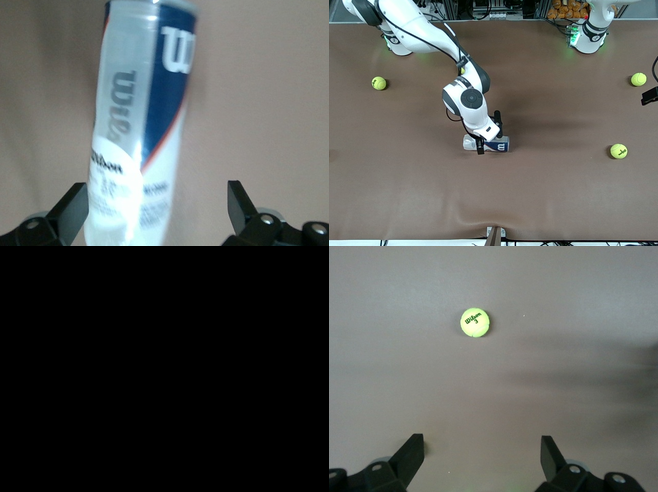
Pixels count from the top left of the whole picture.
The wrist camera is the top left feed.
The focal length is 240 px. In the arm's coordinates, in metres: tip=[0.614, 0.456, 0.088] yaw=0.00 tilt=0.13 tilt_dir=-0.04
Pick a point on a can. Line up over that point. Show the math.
Can: pixel (142, 129)
Spot straight below the gripper: (158, 185)
Gap right in the picture ≈ -0.009 m
Gap up in the picture ≈ 0.041 m
Picture right, in the arm's axes = (cos(yaw), sin(yaw)) = (cos(0.00), sin(0.00)) = (1.000, 0.000)
Picture up, in the arm's axes = (-sin(yaw), cos(yaw)) = (0.000, 1.000)
Move = gap right × picture right + gap up × picture up = -0.009 × (1.000, 0.000) + 0.041 × (0.000, 1.000) = (-0.009, 0.041) m
Goal = tip + move = (0.614, 0.456) + (-0.009, 0.041) = (0.605, 0.497) m
Length of the move = √((-0.009)² + 0.041²) = 0.042 m
Lined up before moving (within 0.02 m)? 0.042 ≥ 0.02, so no
